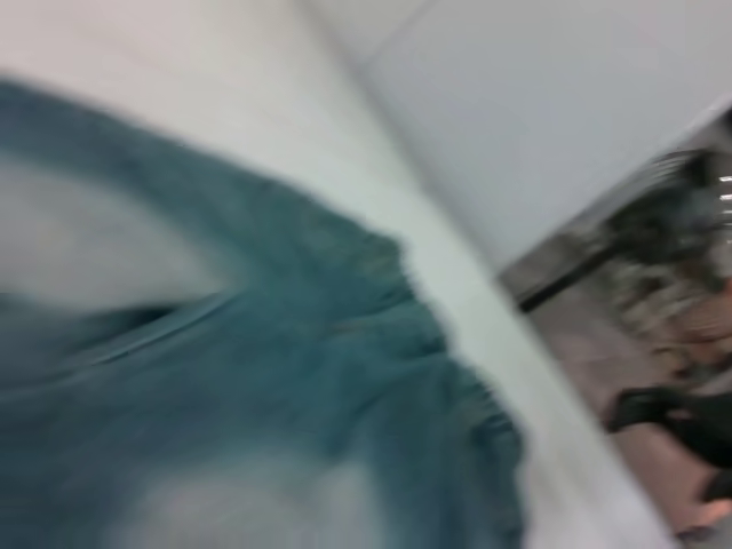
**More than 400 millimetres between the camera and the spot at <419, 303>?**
Yep

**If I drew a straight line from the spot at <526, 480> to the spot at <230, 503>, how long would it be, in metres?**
Approximately 0.352 metres

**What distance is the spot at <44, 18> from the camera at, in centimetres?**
Approximately 43.6 centimetres

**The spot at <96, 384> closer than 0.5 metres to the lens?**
Yep

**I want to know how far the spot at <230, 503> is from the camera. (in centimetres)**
Approximately 27.4 centimetres

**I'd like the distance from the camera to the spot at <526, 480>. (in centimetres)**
Approximately 56.4 centimetres

